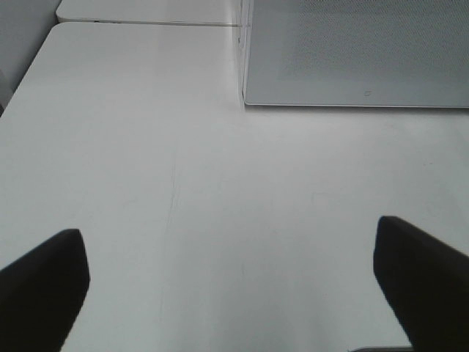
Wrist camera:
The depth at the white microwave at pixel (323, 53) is 492 mm.
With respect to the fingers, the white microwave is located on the right.
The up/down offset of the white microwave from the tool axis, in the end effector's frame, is 33 mm up.
